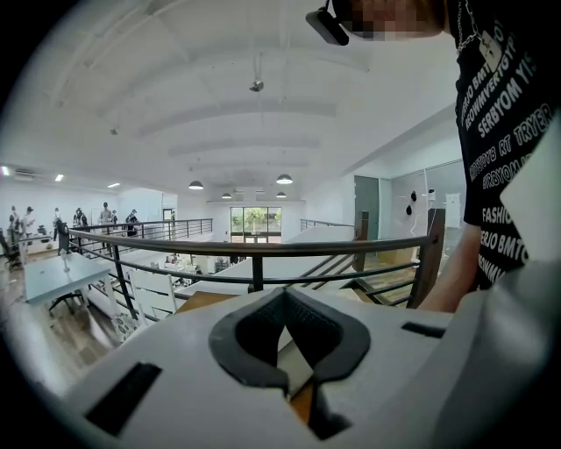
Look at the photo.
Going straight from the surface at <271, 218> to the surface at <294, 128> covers 15.5 ft.
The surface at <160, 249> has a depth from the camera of 2.4 ft.
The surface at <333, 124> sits 9.8 ft from the camera.
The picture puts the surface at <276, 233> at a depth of 24.0 ft.
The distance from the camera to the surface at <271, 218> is 23.8 ft.
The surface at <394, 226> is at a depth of 11.1 ft.
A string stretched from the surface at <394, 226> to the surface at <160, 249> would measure 16.7 ft.
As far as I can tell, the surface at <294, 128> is 11.0 ft from the camera.
